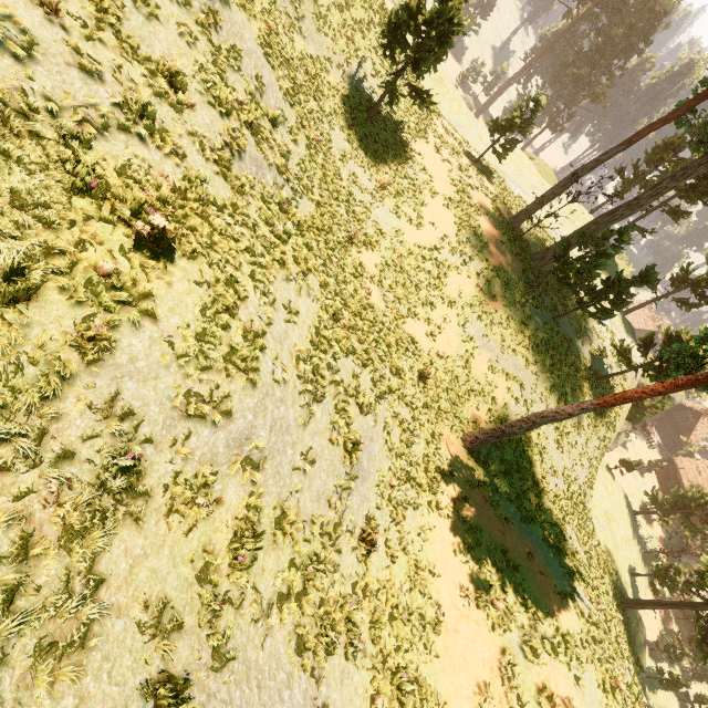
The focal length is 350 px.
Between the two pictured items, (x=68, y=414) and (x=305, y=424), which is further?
(x=305, y=424)

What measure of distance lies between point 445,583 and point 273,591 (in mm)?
7753

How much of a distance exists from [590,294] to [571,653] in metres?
19.4

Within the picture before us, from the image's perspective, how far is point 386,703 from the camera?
8.34m

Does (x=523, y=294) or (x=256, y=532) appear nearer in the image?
(x=256, y=532)

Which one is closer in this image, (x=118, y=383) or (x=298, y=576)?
(x=118, y=383)

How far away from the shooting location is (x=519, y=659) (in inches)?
434

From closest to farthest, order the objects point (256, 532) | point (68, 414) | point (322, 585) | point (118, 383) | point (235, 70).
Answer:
point (68, 414) < point (118, 383) < point (256, 532) < point (322, 585) < point (235, 70)

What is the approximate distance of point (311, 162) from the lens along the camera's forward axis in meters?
15.3

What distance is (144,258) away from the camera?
5797 mm

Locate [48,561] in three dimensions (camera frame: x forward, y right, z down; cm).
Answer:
(371, -320, 217)

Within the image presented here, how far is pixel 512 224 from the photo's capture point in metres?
27.5

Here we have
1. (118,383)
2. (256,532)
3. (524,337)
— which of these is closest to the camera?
(118,383)

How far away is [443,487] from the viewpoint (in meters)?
14.9

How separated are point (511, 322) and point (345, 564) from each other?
17.6 metres

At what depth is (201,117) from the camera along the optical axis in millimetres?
8703

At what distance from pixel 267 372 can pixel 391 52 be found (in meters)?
21.3

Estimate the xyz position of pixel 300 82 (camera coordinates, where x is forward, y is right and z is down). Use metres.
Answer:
(16.39, -2.48, -12.57)

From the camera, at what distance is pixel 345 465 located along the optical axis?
9555 mm

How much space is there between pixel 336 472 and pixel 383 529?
3.38 m

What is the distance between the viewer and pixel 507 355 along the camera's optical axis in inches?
820

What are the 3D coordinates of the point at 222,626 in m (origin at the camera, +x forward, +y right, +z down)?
(5.37, -1.99, 4.13)

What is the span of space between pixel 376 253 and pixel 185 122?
36.7 ft
